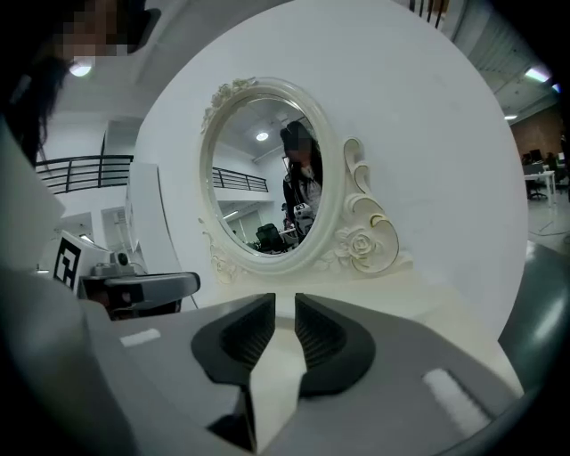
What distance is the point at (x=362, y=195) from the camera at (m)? 0.262 metres
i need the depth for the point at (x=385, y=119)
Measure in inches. 8.3 inches
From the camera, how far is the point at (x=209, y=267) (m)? 0.605 metres
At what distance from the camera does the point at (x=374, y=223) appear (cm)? 26.1 centimetres
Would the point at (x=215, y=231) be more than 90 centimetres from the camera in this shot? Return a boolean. false
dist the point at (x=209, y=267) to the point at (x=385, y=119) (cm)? 84.5 centimetres
